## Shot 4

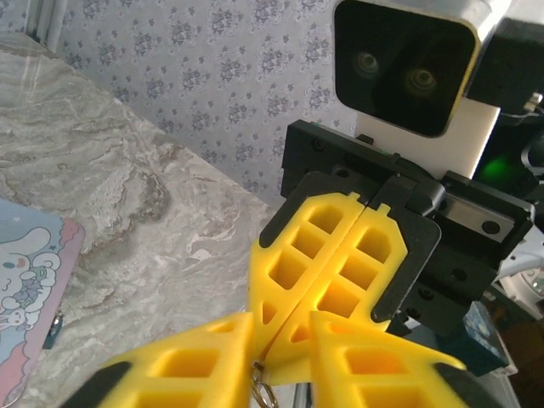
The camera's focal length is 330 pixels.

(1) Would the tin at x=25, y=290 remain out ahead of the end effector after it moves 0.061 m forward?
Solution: yes
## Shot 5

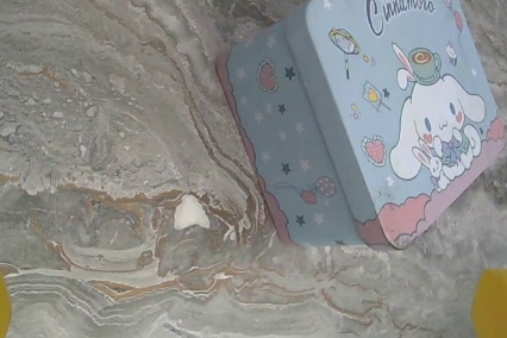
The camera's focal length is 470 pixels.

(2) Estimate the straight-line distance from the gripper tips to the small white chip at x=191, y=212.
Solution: about 0.152 m
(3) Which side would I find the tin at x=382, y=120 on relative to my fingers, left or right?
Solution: right
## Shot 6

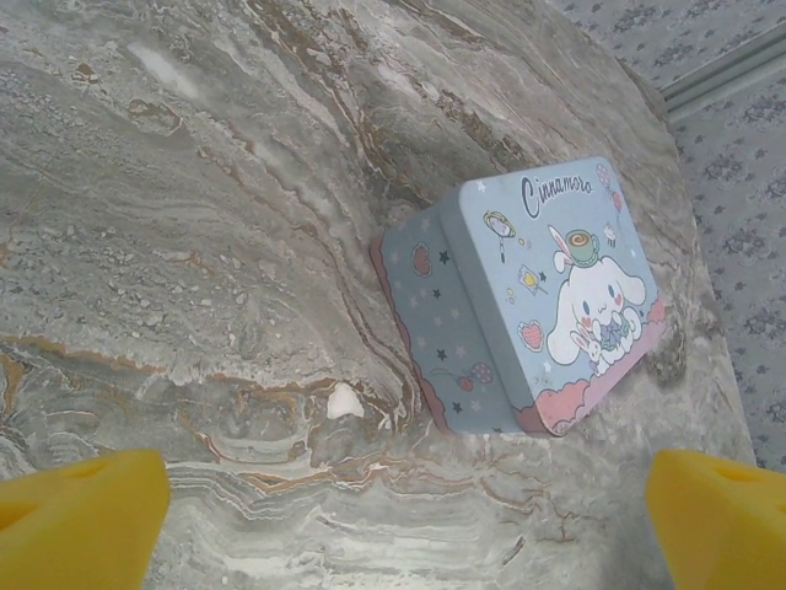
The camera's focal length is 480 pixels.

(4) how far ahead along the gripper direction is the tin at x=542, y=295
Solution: about 0.148 m
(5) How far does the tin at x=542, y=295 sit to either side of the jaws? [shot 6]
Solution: right by 0.071 m
